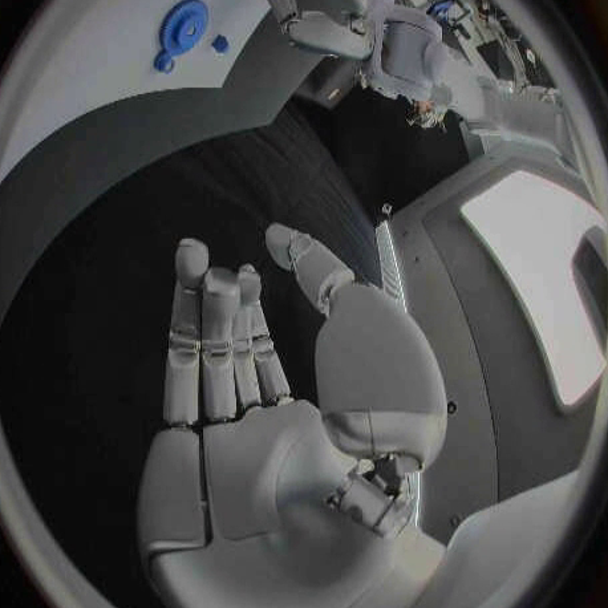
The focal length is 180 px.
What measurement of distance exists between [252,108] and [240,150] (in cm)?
68.5

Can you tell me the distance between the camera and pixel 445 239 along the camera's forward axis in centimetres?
186.3

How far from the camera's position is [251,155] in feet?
3.295

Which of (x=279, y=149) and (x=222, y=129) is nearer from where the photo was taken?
(x=222, y=129)

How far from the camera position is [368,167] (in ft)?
8.309

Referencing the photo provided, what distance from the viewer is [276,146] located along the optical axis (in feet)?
4.202

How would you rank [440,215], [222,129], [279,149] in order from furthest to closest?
[440,215] → [279,149] → [222,129]

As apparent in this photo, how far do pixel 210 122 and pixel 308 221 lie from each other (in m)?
1.103

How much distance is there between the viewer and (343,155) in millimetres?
2484

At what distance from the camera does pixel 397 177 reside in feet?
8.280

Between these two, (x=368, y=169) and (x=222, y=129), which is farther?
(x=368, y=169)

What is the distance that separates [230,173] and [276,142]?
74.2 cm

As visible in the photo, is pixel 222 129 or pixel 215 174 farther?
pixel 215 174

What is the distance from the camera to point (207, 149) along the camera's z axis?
2.394 ft

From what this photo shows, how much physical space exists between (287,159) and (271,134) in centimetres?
23.8

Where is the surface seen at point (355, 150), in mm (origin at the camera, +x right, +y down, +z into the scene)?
(838, -1944, 2397)

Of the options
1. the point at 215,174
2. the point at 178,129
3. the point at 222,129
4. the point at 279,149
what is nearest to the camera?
the point at 178,129

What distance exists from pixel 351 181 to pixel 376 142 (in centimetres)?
68.0

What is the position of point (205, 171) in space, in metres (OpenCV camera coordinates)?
(-0.476, -0.516, 0.698)

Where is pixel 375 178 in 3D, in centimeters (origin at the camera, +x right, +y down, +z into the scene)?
(122.1, -168.7, 262.6)

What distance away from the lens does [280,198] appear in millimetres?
1138

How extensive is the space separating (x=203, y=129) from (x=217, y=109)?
48mm

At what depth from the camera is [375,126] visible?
210.5cm
